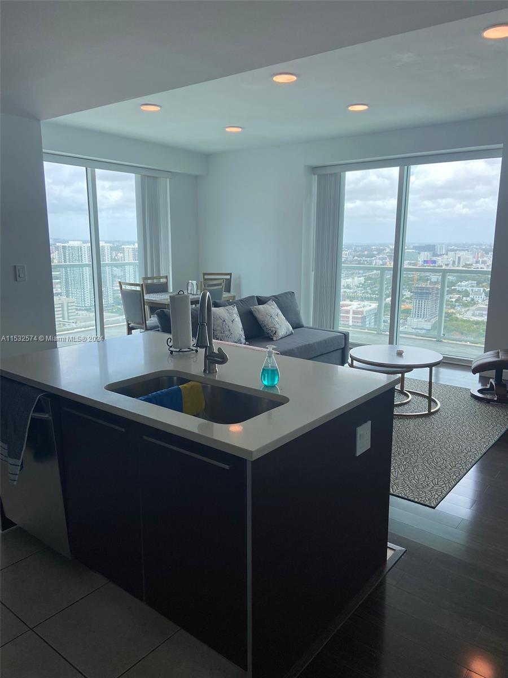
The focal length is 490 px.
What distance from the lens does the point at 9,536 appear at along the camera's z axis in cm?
244

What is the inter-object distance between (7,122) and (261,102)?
7.09 ft

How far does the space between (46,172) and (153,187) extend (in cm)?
160

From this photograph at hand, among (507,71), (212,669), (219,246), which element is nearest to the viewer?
(212,669)

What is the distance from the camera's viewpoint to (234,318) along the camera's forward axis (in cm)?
458

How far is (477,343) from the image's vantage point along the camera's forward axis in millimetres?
5785

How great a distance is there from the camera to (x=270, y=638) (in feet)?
5.13

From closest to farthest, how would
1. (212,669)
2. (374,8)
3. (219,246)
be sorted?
(212,669)
(374,8)
(219,246)

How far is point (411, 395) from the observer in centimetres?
462

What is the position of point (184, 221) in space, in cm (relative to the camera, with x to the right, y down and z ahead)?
(-106, -179, 745)

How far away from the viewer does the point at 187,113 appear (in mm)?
4926

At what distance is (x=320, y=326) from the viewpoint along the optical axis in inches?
272

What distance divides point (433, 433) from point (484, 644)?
203 cm

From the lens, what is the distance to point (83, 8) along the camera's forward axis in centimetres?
203

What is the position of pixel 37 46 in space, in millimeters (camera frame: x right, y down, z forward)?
(-1072, -1449, 2430)

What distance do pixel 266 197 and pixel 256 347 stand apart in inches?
124

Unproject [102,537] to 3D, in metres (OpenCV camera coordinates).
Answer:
(-0.62, 0.81, 2.00)

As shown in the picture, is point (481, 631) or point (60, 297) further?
point (60, 297)

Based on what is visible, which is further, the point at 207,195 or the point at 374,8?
the point at 207,195

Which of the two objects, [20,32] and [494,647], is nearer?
[494,647]

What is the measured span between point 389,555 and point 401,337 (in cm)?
430

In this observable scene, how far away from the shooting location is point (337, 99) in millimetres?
4379

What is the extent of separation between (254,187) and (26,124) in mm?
3725
